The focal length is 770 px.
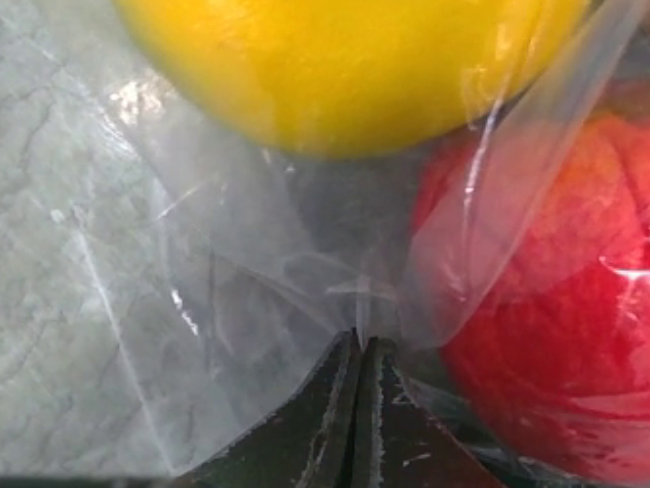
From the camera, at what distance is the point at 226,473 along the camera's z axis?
8.2cm

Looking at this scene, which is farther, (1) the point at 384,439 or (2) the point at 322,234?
(2) the point at 322,234

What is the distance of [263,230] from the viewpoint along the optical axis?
16.0cm

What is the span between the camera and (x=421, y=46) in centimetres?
11.0

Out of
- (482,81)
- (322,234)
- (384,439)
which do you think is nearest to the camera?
(384,439)

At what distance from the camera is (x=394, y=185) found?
0.496 feet

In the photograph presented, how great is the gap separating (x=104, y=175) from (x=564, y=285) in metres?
0.093

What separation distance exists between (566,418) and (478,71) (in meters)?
0.057

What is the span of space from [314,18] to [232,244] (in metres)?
0.064

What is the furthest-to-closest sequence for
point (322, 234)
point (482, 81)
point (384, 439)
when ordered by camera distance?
point (322, 234), point (482, 81), point (384, 439)

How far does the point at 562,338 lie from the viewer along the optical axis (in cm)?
11.8

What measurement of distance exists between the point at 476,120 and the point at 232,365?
78mm

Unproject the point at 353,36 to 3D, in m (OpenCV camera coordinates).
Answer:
(0.004, -0.029, 0.108)

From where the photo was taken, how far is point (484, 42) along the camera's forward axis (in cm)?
11.2

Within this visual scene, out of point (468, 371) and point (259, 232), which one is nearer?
point (468, 371)

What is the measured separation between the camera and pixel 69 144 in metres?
0.156

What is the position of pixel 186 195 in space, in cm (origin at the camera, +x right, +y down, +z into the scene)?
(-2.8, -1.0, 15.9)

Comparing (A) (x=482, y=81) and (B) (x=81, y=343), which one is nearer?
(A) (x=482, y=81)

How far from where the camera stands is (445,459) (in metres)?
0.086

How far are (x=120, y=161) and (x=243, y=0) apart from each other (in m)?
0.059

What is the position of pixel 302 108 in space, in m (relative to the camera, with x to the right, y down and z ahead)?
(-0.003, -0.020, 0.115)

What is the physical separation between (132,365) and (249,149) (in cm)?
5.4

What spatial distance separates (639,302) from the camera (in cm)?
11.2
